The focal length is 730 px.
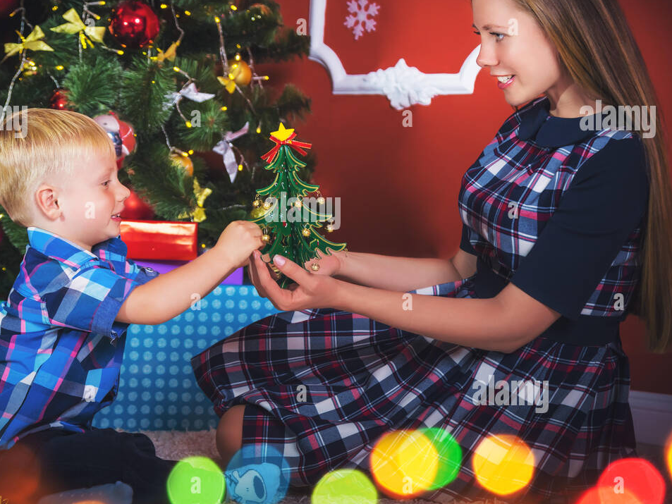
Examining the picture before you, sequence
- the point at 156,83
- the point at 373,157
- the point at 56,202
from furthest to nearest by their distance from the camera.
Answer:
1. the point at 373,157
2. the point at 156,83
3. the point at 56,202

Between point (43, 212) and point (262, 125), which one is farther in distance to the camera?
point (262, 125)

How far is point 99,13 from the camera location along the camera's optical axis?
76.0 inches

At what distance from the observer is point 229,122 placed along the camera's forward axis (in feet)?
6.56

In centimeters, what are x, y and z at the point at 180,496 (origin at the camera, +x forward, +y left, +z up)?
(121, 26, -41)

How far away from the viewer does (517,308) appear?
1.15 meters

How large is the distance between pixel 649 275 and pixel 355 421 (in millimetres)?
542

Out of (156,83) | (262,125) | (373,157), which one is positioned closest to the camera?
(156,83)

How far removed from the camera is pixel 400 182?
8.22 feet

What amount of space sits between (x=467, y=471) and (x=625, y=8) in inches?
59.8

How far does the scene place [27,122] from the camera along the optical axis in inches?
48.4

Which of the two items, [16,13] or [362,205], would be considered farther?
[362,205]

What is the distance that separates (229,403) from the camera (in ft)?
4.23

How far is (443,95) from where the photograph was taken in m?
2.40

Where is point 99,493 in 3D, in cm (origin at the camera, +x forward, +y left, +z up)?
(111, 36, -37)

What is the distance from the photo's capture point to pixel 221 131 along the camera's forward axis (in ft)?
6.33

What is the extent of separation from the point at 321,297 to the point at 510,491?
44 centimetres

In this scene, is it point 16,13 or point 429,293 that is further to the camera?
point 16,13

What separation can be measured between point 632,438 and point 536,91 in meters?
0.62

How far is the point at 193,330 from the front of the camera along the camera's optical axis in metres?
1.65

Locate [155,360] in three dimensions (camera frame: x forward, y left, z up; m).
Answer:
(1.65, 0.41, -0.25)

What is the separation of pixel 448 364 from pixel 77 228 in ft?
2.22

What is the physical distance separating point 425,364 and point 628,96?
56 centimetres
